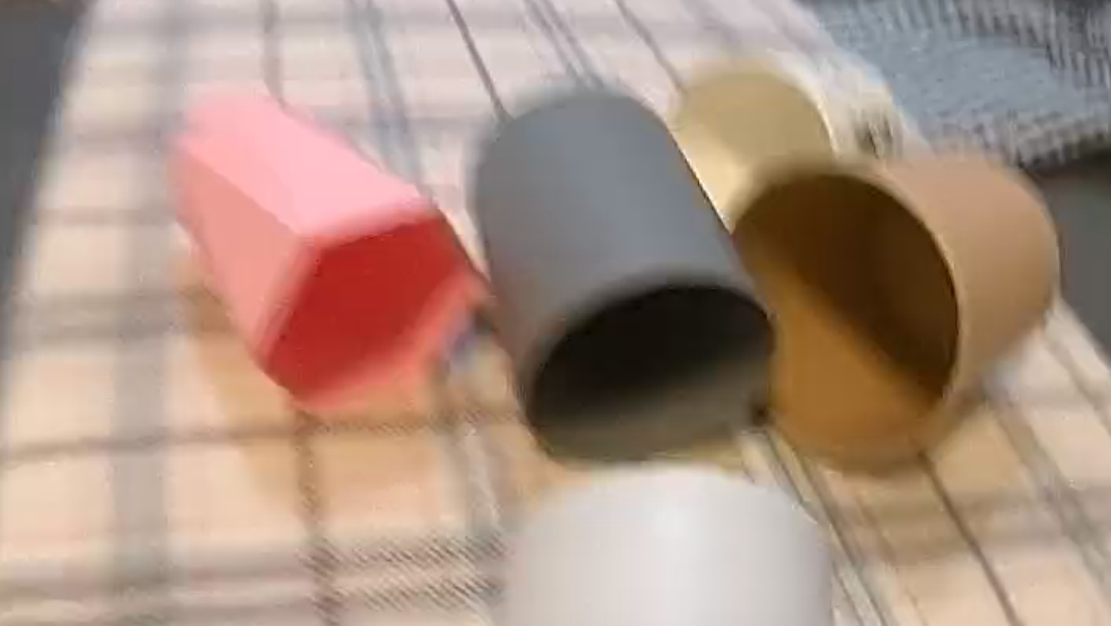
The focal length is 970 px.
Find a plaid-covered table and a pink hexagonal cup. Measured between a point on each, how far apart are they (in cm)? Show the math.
Plaid-covered table: pixel (335, 548), depth ~ 23.9 cm
Pink hexagonal cup: pixel (318, 250), depth ~ 22.5 cm
Gap in the image plane ~ 7.3 cm
Depth gap = 23.9 - 22.5 = 1.4 cm
Total distance = sqrt(gap in the image plane**2 + depth gap**2) = sqrt(7.3**2 + 1.4**2) = 7.4 cm
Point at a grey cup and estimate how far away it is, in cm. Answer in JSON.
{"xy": [616, 283], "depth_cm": 22.5}
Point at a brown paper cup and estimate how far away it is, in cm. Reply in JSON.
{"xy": [883, 296], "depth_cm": 33.6}
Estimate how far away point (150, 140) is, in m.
0.339
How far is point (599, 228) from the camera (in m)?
0.239
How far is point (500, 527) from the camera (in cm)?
25.3
